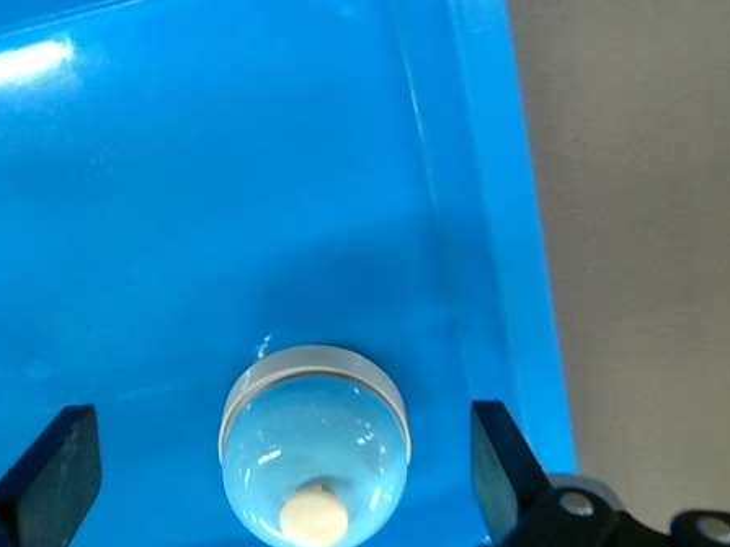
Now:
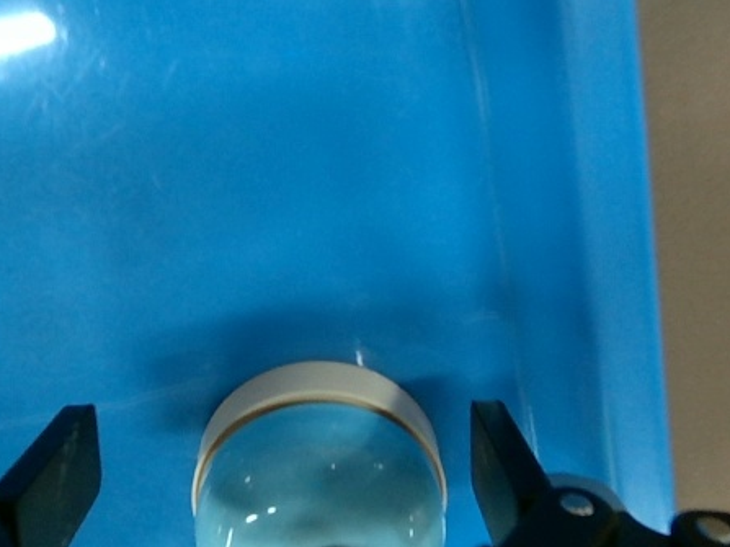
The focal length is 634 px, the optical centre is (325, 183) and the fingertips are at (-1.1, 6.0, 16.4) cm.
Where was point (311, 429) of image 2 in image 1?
[305, 394]
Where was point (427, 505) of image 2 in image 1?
[393, 449]
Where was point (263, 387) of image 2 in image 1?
[270, 365]
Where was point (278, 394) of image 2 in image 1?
[280, 370]
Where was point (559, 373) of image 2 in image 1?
[484, 342]
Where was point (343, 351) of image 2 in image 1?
[329, 336]
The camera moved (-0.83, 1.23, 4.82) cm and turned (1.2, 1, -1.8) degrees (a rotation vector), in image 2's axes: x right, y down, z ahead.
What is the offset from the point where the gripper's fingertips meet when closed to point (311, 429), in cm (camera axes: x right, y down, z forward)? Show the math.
In image 1: (305, 394)
Lens distortion: small
Corrected for the turn = (305, 394) rotated by (-1.2, -1, 1.8) degrees = (287, 408)
Disparity in x = 287 - 311 = -24 px
Pixels from centre = 287 - 325 = -38 px
Depth = (focal length · move right - pixels from centre · move ahead) / disparity = (634 · (-0.83) - (-38) · 4.82) / (-24) = (-526.22 - (-183.16)) / (-24) = -343.06 / (-24) = 14.3 cm
Right of the camera = (x - centre x) · depth / focal length = (311 - 325) · 14.3 / 634 = -0.3 cm
Down from the camera = (y - centre y) · depth / focal length = (429 - 183) · 14.3 / 634 = 5.5 cm
Offset = (right, down, depth) - fingertips = (-0.3, 5.5, 14.3) - (-1.1, 6.0, 16.4) = (0.8, -0.5, -2.1) cm
Between the fingers? yes
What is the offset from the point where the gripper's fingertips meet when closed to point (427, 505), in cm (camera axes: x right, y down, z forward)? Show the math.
In image 1: (393, 449)
Lens distortion: small
Corrected for the turn = (393, 449) rotated by (-1.2, -1, 1.8) degrees = (374, 466)
Disparity in x = 374 - 427 = -53 px
Pixels from centre = 374 - 325 = 49 px
Depth = (focal length · move right - pixels from centre · move ahead) / disparity = (634 · (-0.83) - 49 · 4.82) / (-53) = (-526.22 - 236.18) / (-53) = -762.4 / (-53) = 14.4 cm
Right of the camera = (x - centre x) · depth / focal length = (427 - 325) · 14.4 / 634 = 2.3 cm
Down from the camera = (y - centre y) · depth / focal length = (505 - 183) · 14.4 / 634 = 7.3 cm
Offset = (right, down, depth) - fingertips = (2.3, 7.3, 14.4) - (-1.1, 6.0, 16.4) = (3.4, 1.3, -2.0) cm
Between the fingers? maybe
